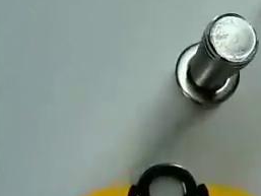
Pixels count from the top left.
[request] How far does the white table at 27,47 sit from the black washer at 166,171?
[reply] Close to 0.136 metres.
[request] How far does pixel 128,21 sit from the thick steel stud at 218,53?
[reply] Close to 0.089 metres.
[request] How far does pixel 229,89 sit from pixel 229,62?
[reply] Close to 0.060 metres.
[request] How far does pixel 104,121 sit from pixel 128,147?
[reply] Close to 0.022 metres.
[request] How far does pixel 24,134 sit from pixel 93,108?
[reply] Close to 0.061 metres.
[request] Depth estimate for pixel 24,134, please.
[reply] Roughly 0.147 metres.
